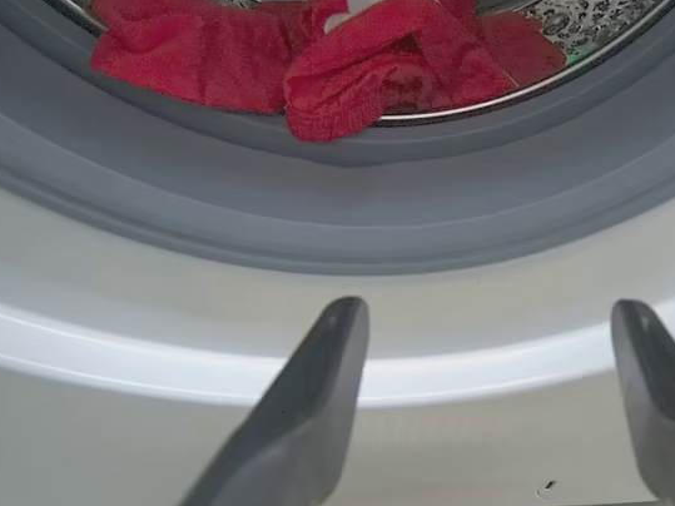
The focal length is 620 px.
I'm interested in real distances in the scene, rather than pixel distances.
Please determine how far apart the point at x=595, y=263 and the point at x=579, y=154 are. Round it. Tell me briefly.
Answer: Straight line: 0.05m.
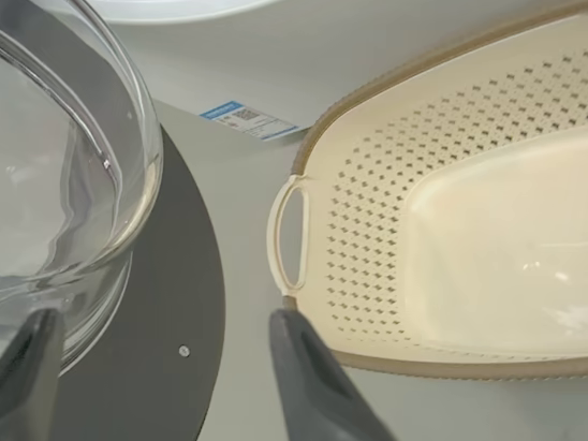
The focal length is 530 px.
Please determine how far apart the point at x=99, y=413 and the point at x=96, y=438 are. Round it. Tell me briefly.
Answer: Straight line: 0.01m.
